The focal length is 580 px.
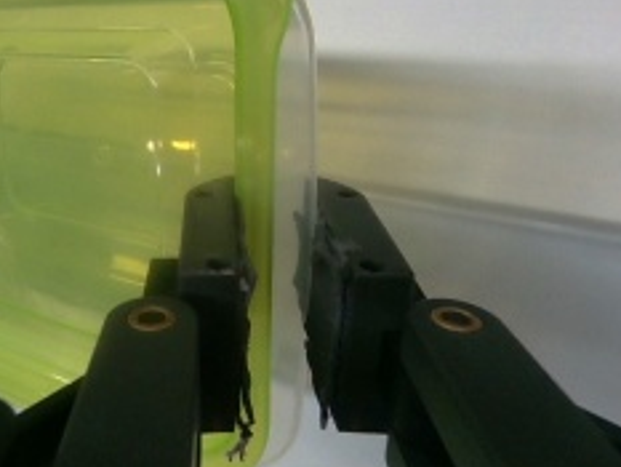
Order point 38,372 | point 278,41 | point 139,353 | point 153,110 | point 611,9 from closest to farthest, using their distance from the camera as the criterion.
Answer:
point 139,353 < point 278,41 < point 153,110 < point 38,372 < point 611,9

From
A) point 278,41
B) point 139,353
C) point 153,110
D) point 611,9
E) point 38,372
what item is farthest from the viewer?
point 611,9

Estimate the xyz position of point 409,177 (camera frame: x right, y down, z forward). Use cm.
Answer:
(3.0, -1.8, 18.7)

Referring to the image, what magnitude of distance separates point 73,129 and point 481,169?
11.8cm

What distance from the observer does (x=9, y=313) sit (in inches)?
6.38

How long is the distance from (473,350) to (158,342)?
0.035 meters

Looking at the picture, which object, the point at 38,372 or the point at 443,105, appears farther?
the point at 443,105

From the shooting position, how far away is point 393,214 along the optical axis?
0.200m

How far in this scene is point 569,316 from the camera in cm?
17.5

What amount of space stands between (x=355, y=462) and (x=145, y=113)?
4.68 inches

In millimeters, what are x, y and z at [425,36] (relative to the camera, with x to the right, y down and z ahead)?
(38, -66, 200)

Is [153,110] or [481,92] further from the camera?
[481,92]

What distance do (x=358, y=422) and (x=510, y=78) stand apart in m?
0.137

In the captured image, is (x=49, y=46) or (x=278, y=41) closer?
(x=278, y=41)

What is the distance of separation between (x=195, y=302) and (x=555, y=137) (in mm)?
138

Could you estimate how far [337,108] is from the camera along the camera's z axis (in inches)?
7.98

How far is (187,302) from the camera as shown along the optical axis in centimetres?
7.2

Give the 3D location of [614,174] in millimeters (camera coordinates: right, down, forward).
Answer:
(80, -16, 169)

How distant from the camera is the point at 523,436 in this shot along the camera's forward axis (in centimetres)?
5.7

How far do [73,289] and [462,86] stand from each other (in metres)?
0.134

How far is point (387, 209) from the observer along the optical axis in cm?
20.2

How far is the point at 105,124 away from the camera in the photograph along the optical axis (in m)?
0.140

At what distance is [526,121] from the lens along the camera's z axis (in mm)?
181
